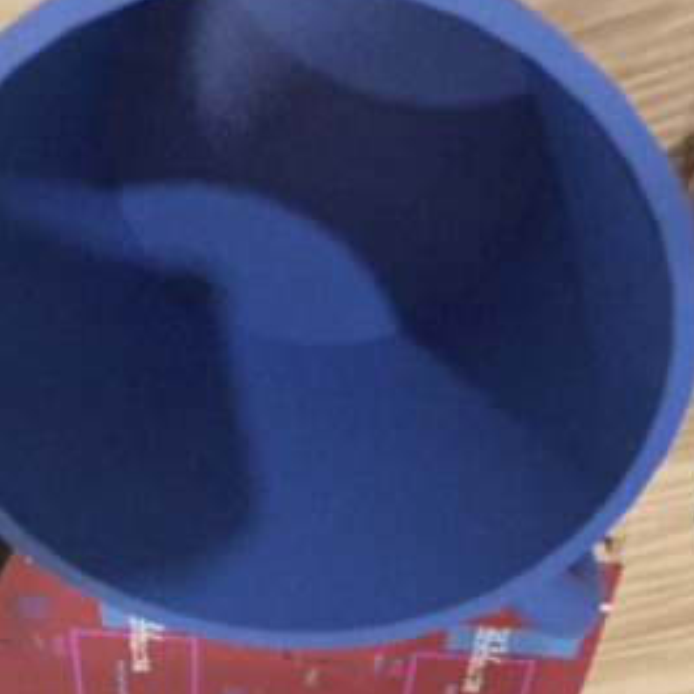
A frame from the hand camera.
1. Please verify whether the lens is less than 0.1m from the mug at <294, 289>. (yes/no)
No
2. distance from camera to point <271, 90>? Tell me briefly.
Roughly 0.138m from the viewpoint.
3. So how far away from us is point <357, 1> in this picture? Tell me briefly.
0.130m.
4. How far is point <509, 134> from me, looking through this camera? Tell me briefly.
Looks like 0.142m.
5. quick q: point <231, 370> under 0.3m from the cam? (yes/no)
Yes
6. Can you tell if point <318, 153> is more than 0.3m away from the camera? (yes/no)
No
